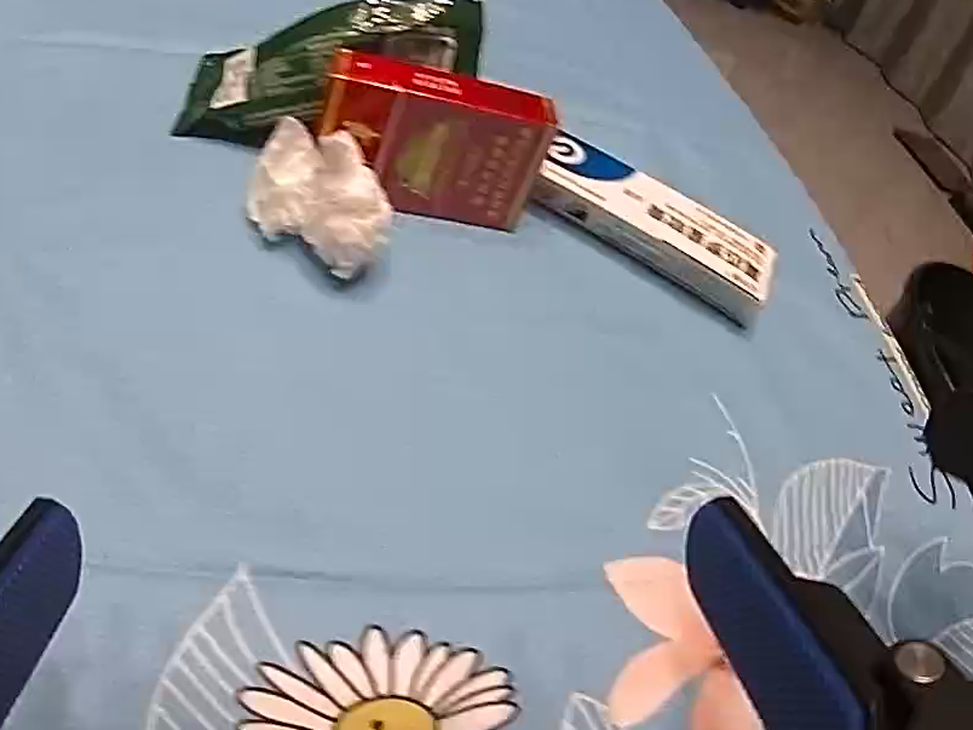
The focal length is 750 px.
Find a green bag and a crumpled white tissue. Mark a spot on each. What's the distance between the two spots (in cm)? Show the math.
Green bag: at (332, 63), depth ≈ 26.8 cm
Crumpled white tissue: at (318, 195), depth ≈ 25.6 cm
Offset across the image ≈ 5.2 cm
Depth offset = 26.8 − 25.6 = 1.2 cm
Total distance = √(offset across the image² + depth offset²) = √(5.2² + 1.2²) = 5.3 cm
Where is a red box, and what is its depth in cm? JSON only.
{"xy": [453, 142], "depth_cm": 28.1}
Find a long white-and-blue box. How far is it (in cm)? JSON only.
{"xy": [658, 220], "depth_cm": 30.6}
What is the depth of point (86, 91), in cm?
31.4
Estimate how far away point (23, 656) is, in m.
0.09
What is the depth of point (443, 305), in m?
0.27
